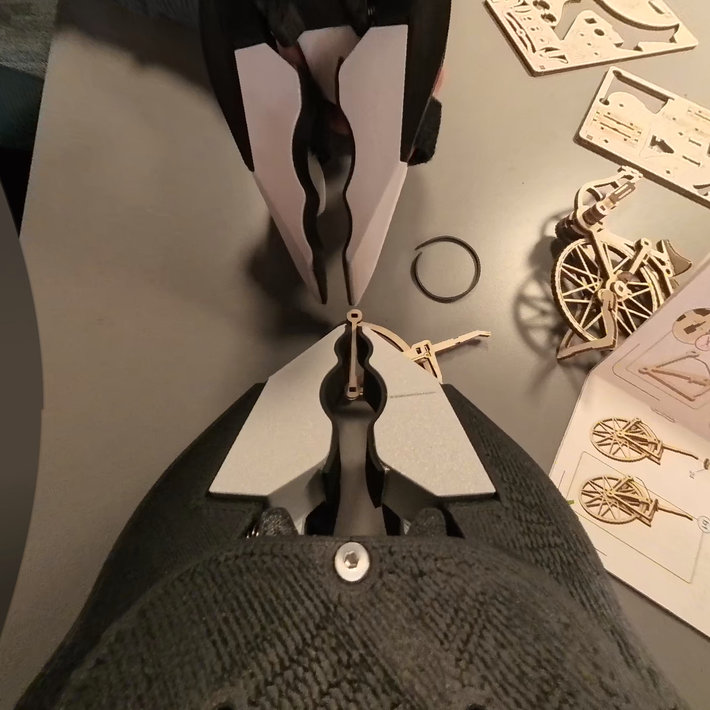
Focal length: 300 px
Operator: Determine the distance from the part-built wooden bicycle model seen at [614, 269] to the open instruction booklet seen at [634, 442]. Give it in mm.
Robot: Close to 96 mm.
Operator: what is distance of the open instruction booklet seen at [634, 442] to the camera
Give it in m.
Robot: 0.157 m from the camera.
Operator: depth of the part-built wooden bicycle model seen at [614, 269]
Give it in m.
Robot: Roughly 0.169 m.
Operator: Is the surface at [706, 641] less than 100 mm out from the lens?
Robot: no
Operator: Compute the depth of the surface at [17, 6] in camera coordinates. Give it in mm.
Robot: The camera is 1104 mm from the surface at [17, 6].
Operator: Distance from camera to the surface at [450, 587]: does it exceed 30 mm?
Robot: yes
